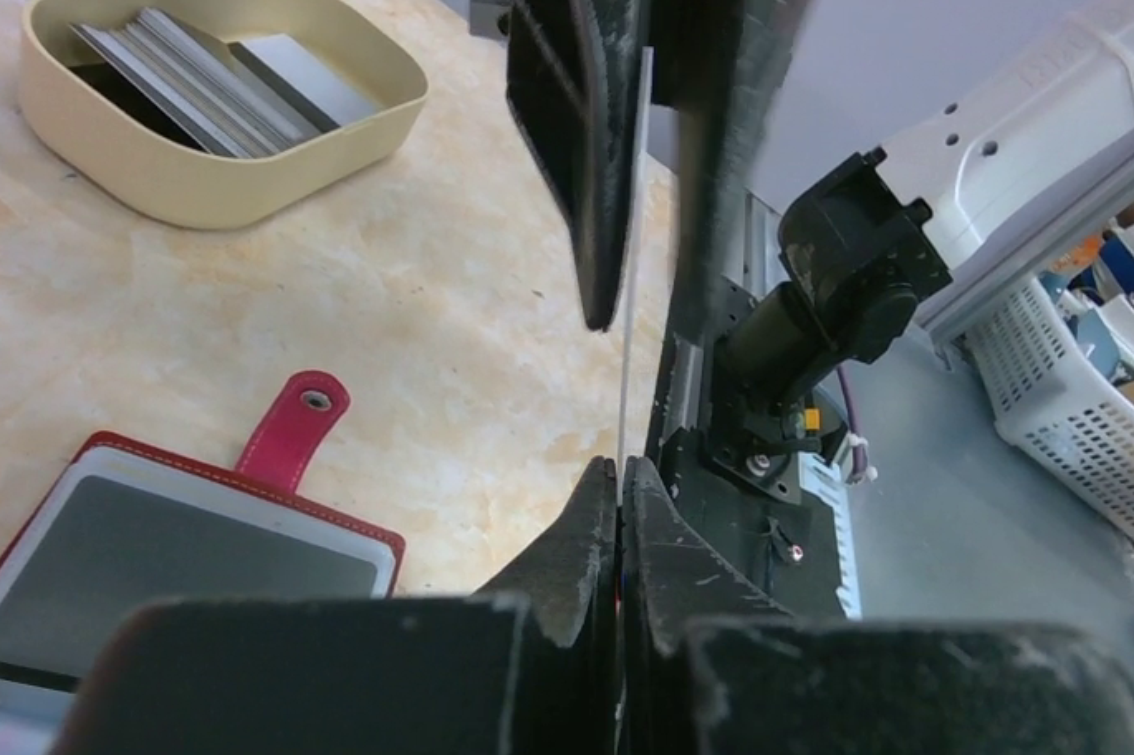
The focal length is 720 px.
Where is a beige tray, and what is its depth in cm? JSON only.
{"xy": [191, 187], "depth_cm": 27.2}
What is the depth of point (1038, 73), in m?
0.34
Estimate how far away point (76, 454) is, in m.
0.21
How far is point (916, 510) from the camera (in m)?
0.51
